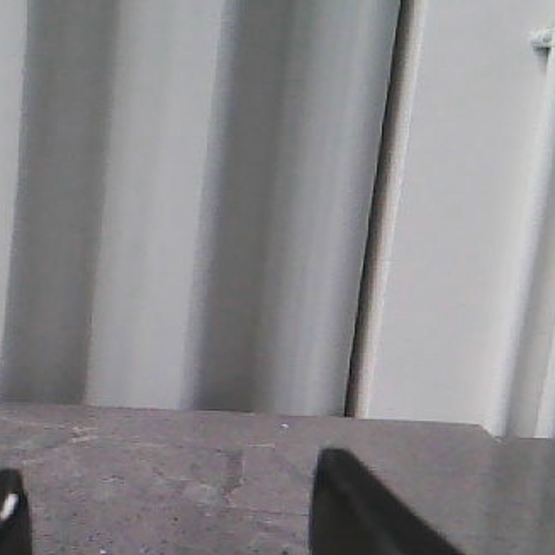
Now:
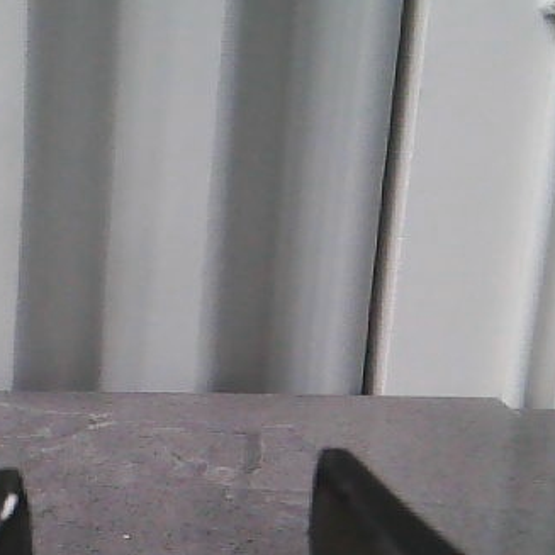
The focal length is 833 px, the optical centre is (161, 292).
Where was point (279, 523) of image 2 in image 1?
[256, 543]
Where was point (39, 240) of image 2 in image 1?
[29, 251]
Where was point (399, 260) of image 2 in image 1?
[386, 284]
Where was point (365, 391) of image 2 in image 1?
[348, 413]
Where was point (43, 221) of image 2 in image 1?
[33, 233]
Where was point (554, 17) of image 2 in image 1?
[545, 50]
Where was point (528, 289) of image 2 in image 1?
[513, 317]
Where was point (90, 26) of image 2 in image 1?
[88, 41]
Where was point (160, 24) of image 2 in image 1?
[156, 42]
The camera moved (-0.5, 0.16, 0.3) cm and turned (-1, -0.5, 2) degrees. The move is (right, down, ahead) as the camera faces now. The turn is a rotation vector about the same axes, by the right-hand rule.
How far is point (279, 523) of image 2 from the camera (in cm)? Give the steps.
Match in image 1: (256, 543)
Lens distortion: small
Without the rotation = (256, 543) rotated by (1, 0.5, -2) degrees = (271, 524)
Shift in x = 271 − 279 = -8 px, too small to triangulate
Depth by eye ≈ 54.7 cm
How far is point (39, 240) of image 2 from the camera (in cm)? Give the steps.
Match in image 1: (29, 251)
Lens distortion: small
Without the rotation = (29, 251) rotated by (1, 0.5, -2) degrees = (35, 241)
Shift in x = 35 − 39 = -4 px, too small to triangulate
Depth by eye ≈ 75.4 cm
